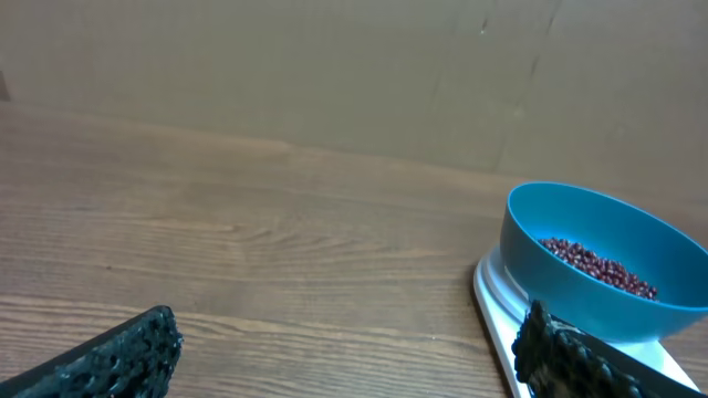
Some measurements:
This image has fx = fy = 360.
The forward distance from the fingertips along the gripper's pointing direction to the bowl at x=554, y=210 is 26.4 cm.
The forward distance from the fingertips along the gripper's pointing direction to the scale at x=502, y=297 is 17.5 cm.
To reach the scale, the hand has to go right.
The off-center distance of the bowl from the gripper centerline is 21.1 cm to the right.
